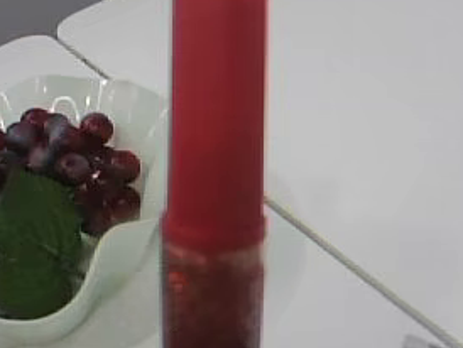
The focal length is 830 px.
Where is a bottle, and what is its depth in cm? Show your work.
Pixel: (215, 220)
Endpoints: (162, 317), (260, 318)
Apparent size = √((260 - 162)² + (318 - 317)²) = 98 px
Real size ≈ 1.3 cm
Distance = focal length · real size / apparent size = 830 · 1.3 / 98 = 11.0 cm
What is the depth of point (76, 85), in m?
0.499
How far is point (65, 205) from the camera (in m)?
0.414
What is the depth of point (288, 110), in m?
0.518
